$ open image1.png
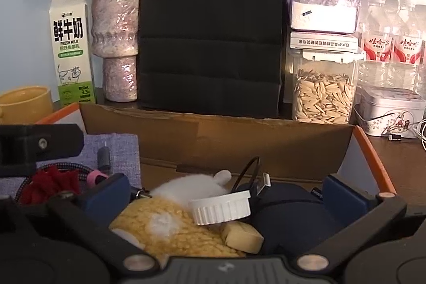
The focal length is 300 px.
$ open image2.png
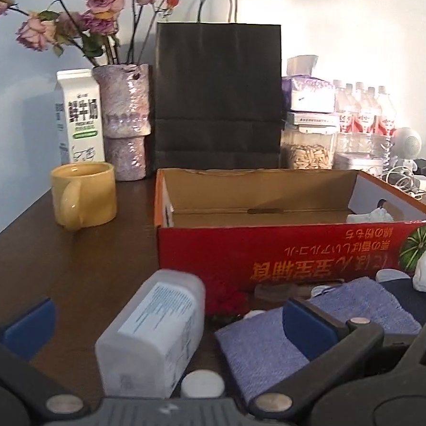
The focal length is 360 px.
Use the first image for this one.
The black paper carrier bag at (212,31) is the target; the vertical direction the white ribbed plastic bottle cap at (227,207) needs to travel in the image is up.
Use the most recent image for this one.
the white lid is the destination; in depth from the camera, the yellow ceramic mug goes closer
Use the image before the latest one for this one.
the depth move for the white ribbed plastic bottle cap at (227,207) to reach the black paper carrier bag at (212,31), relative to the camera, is farther
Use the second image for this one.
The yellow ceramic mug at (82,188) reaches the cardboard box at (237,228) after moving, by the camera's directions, 175 millimetres right, 47 millimetres down and 168 millimetres back.
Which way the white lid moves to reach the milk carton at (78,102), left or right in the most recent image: left.
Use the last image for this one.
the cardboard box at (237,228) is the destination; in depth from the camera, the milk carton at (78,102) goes closer
